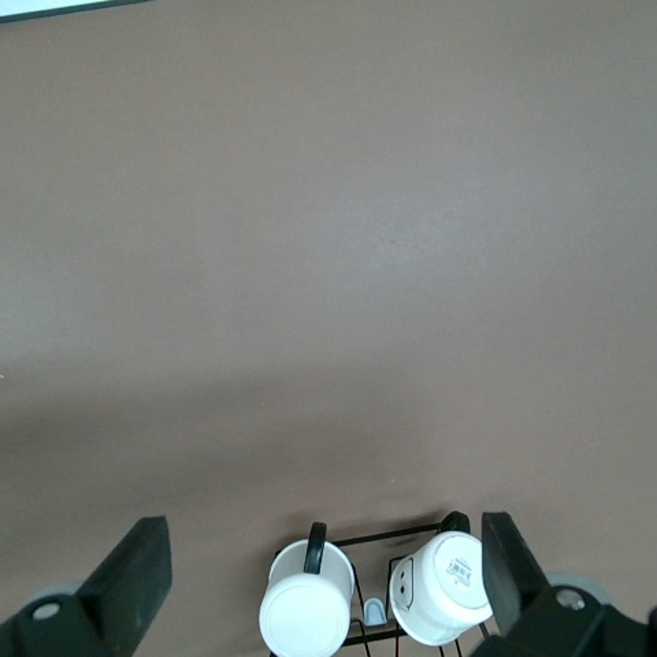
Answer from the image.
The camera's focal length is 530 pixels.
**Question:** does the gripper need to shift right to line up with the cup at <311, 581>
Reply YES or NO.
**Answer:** NO

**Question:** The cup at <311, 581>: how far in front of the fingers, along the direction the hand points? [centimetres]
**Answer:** Only counting the approach direction, the cup at <311, 581> is forward of the fingertip plane by 32.9 centimetres.

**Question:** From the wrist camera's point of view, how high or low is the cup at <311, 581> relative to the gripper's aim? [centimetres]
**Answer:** In the eye-in-hand camera, the up/down gap between the gripper's aim and the cup at <311, 581> is 22.5 centimetres down.

